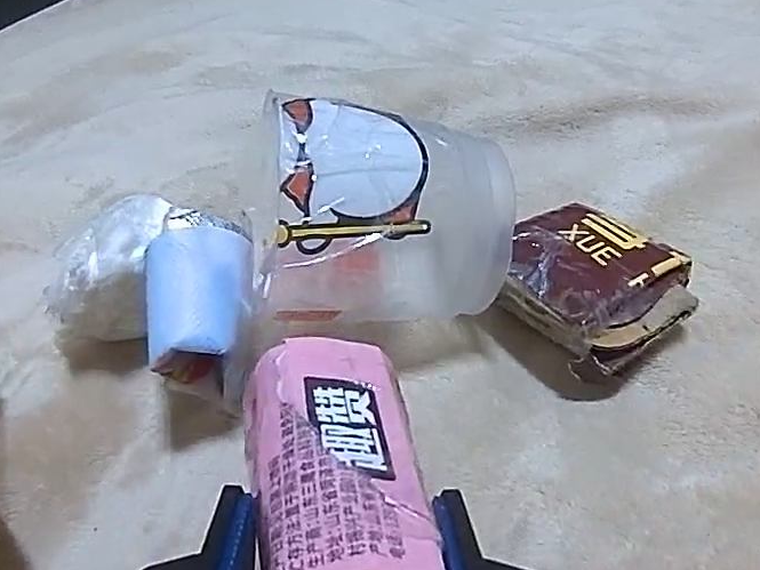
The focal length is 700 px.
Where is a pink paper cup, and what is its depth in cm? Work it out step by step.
Location: (340, 478)
Edge pixels: (258, 524), (426, 500)
Span in pixels = √((426 − 258)² + (524 − 500)²) = 170 px
Physical span ≈ 2.7 cm
Depth = focal length × physical span / span in pixels = 700 × 2.7 / 170 = 11.1 cm
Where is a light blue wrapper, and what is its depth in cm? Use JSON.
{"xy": [194, 296], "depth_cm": 18.2}
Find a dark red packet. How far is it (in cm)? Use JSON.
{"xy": [608, 283], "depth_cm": 20.1}
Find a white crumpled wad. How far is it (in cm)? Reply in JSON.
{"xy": [117, 258], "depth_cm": 19.9}
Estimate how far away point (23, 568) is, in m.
0.181
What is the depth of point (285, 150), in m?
0.174
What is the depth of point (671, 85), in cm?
31.4
